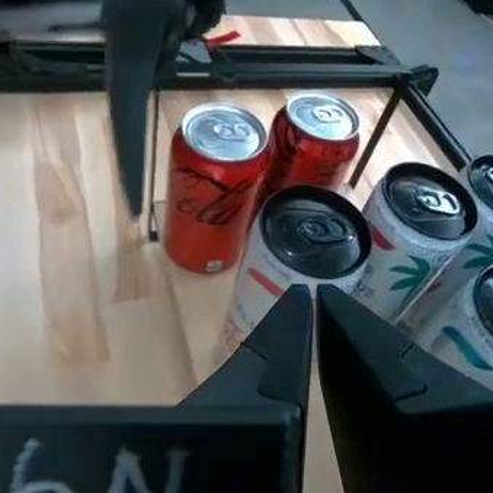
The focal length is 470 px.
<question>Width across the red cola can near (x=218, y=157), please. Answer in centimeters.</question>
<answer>roughly 5.6 cm</answer>
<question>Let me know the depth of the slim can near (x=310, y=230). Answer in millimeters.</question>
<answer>Close to 218 mm.</answer>
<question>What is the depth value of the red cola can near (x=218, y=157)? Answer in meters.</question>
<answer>The camera is 0.281 m from the red cola can near (x=218, y=157).</answer>
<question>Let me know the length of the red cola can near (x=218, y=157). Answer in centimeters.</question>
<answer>It comes to about 12.4 cm.</answer>
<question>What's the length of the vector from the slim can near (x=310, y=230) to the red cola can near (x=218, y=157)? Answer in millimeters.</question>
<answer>Approximately 91 mm.</answer>
